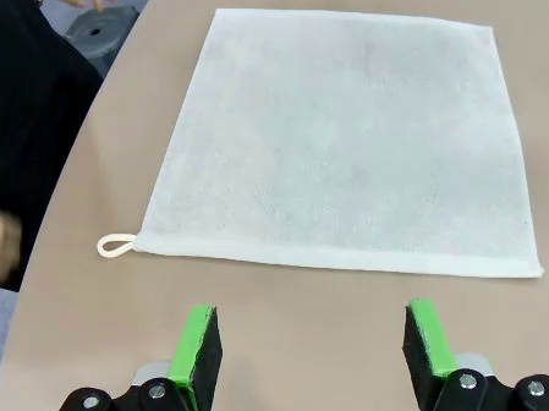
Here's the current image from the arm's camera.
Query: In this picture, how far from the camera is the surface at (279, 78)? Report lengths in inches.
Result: 18.4 inches
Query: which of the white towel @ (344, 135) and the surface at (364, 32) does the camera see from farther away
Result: The surface at (364, 32)
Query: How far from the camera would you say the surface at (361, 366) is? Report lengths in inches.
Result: 12.4 inches
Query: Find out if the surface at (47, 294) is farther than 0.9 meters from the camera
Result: No
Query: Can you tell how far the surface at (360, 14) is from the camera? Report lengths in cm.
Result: 51.7 centimeters
